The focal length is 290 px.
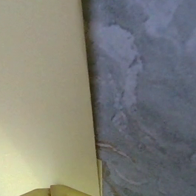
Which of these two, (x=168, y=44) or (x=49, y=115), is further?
(x=49, y=115)

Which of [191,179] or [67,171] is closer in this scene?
[191,179]

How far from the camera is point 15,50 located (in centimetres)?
8.0

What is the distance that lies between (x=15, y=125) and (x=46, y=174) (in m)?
0.019

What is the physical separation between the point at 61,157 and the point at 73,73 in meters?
0.028

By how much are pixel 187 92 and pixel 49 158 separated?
0.049 metres

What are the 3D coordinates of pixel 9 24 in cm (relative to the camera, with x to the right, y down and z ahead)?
(-2.4, -2.1, 7.8)

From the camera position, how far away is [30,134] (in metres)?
0.090

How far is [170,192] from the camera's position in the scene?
0.211 feet

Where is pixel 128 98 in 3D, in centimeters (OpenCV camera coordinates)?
(0.6, 0.0, 6.3)

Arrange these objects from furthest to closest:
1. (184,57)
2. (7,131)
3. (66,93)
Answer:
(7,131) → (66,93) → (184,57)

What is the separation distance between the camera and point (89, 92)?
68mm

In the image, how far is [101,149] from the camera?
0.243 feet

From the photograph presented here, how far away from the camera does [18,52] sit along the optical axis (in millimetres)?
80

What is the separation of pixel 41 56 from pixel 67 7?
1.6cm

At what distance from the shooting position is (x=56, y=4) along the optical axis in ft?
0.212

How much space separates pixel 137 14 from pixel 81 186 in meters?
0.051

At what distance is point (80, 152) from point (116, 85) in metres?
0.023

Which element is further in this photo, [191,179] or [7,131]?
[7,131]

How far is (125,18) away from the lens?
5.7 centimetres

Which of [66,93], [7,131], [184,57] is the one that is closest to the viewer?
[184,57]

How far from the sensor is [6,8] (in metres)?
0.076

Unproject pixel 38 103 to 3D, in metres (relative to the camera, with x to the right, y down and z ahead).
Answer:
(-0.017, 0.001, 0.081)
